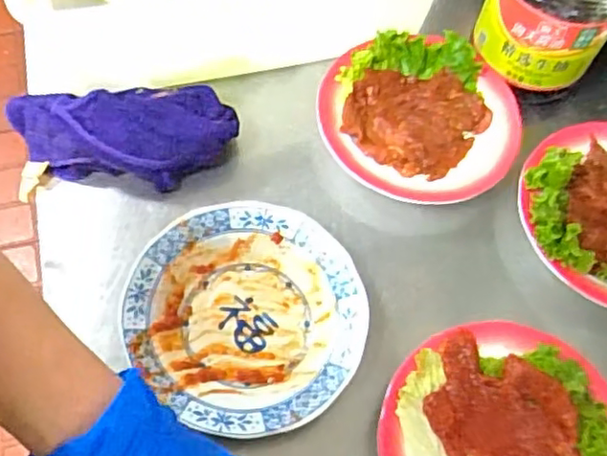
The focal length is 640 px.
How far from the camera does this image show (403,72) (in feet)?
1.876

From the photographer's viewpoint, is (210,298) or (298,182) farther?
(298,182)

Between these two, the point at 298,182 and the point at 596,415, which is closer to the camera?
the point at 596,415

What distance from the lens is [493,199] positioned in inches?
21.40

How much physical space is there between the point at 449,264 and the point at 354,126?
13.8 cm

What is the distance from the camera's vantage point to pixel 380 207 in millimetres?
537

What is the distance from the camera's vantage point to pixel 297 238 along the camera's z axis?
0.487m

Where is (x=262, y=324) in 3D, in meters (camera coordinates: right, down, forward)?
(-0.030, 0.070, 0.470)

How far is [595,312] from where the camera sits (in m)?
0.499

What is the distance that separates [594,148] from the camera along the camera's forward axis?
0.536m

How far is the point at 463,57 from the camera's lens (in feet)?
1.812

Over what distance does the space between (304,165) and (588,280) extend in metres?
0.238

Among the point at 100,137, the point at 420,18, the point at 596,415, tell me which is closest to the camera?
the point at 596,415

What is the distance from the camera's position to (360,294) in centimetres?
46.6

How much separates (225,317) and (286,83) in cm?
22.3

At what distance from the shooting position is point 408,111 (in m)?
0.552

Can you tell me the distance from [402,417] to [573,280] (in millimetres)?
169

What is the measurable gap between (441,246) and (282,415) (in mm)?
200

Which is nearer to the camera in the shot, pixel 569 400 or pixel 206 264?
pixel 569 400

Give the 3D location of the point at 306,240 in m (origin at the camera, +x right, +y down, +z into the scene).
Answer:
(0.003, 0.010, 0.485)

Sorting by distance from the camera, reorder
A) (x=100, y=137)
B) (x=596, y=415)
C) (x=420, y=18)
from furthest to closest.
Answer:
1. (x=420, y=18)
2. (x=100, y=137)
3. (x=596, y=415)

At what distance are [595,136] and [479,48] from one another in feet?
0.401

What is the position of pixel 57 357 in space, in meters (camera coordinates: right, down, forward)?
(-0.117, 0.062, 0.307)
